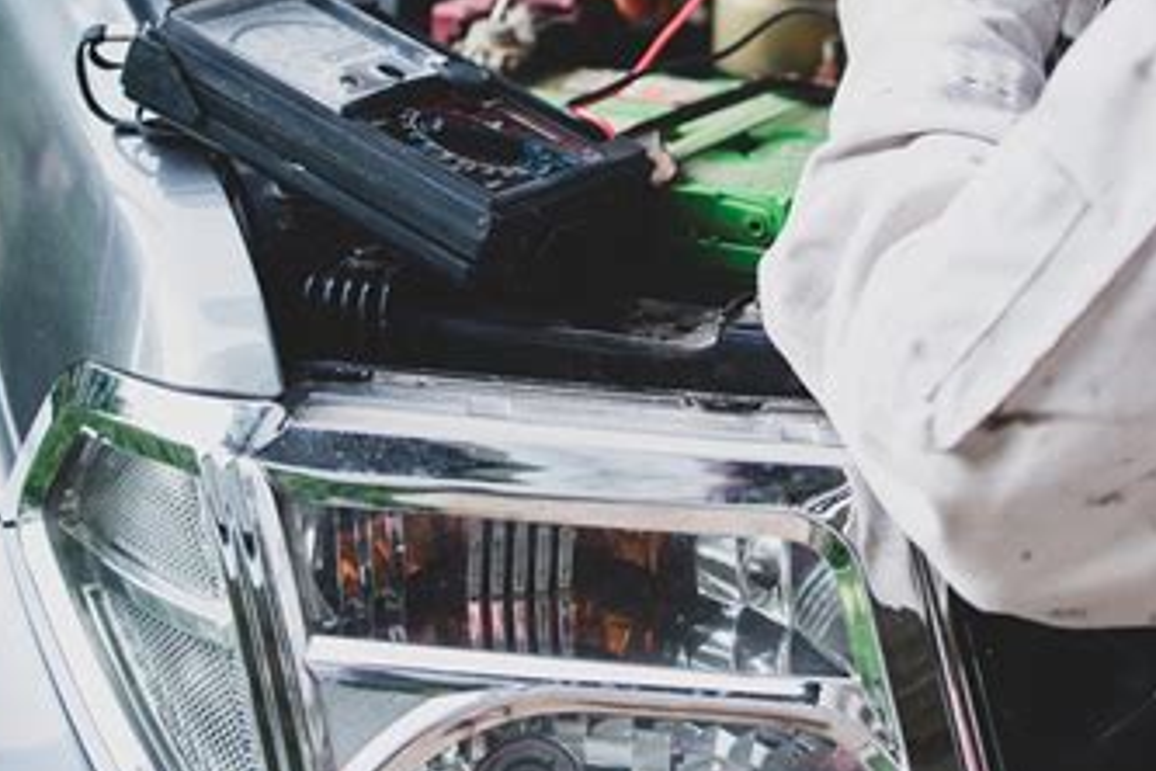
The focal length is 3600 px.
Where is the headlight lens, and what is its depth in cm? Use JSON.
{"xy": [574, 588], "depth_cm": 124.6}
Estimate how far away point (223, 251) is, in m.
1.29
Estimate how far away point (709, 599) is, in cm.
125.2
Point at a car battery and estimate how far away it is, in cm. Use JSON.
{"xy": [716, 158], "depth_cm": 141.7}
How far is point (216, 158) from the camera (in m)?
1.35
